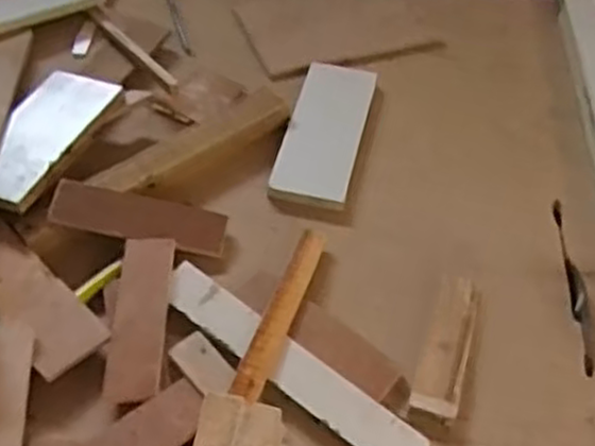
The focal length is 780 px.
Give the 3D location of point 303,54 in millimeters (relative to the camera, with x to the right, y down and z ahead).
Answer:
(9, -246, 1142)

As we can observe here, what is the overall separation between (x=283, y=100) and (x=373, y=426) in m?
0.48

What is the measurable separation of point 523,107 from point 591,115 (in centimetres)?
9.1

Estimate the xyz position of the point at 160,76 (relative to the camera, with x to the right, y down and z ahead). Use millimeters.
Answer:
(-179, -191, 1028)

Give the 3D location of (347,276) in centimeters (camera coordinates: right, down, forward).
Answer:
(5.7, 6.0, 87.5)

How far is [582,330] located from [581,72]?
44.2 centimetres

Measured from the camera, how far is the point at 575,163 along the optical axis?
1017 mm

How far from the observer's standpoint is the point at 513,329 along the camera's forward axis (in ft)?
2.83

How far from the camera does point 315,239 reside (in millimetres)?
899

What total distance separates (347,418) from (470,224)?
311 millimetres

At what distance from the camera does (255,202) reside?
36.94 inches

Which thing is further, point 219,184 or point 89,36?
point 89,36

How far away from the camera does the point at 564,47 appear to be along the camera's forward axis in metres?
1.17

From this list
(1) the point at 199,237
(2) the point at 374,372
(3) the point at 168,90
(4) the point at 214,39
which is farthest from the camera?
(4) the point at 214,39

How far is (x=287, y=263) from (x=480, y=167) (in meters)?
0.31

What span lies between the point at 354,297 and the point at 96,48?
516mm

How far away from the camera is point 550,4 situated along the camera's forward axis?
1225mm

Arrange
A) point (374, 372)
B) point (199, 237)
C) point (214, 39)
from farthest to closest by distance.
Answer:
point (214, 39) > point (199, 237) > point (374, 372)

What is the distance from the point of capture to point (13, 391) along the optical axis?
2.449 feet

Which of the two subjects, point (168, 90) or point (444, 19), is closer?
point (168, 90)

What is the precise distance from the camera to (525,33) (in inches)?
46.95

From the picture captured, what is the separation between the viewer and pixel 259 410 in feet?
1.18

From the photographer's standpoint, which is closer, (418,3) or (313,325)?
(313,325)
